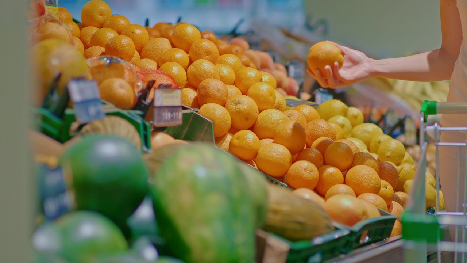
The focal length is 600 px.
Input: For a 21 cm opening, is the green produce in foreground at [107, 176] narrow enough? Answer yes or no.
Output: Yes.
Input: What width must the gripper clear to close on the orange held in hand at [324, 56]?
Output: 8.4 cm.
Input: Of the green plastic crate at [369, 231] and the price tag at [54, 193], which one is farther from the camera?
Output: The green plastic crate.
